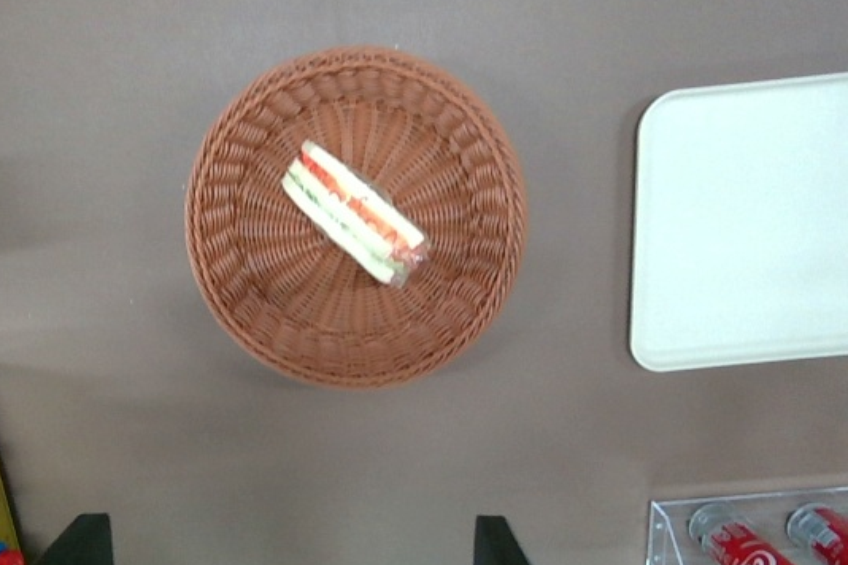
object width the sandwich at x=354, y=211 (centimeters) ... 5.1
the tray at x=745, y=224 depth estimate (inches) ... 22.8
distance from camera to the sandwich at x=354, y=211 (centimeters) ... 48.8
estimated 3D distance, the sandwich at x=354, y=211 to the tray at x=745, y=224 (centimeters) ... 38.3
